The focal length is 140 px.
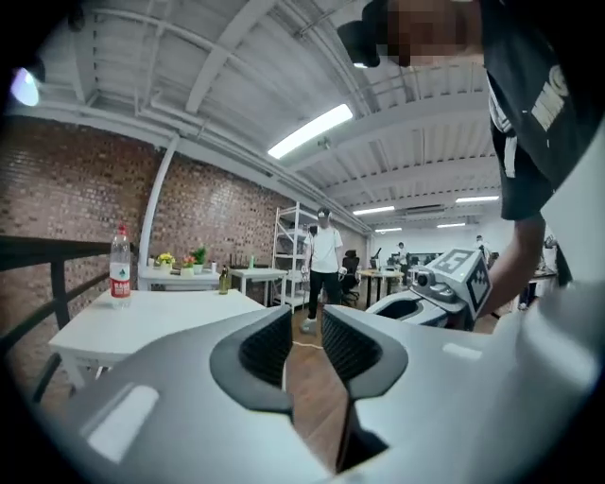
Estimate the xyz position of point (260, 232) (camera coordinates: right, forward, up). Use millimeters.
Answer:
(-655, 2090, 106)

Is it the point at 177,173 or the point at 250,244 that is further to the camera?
the point at 250,244

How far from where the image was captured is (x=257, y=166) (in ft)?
6.728

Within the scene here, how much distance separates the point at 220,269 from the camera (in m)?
1.648

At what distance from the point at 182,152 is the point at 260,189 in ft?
3.916

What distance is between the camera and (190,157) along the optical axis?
1.358m

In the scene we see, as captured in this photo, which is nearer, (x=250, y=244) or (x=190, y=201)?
(x=190, y=201)

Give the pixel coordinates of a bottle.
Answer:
[120,265]

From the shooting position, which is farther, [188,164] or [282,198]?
[282,198]

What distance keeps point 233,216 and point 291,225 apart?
1.045 meters

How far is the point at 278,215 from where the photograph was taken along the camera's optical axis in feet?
7.629

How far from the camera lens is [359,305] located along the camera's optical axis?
1858 mm

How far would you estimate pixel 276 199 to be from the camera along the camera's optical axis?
2318 millimetres

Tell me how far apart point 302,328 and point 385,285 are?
2338 millimetres

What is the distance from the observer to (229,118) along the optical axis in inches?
59.09

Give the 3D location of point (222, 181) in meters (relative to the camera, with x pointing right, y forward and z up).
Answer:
(-1.086, 1.679, 0.764)

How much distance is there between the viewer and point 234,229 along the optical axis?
1810mm

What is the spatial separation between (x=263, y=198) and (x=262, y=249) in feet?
2.613
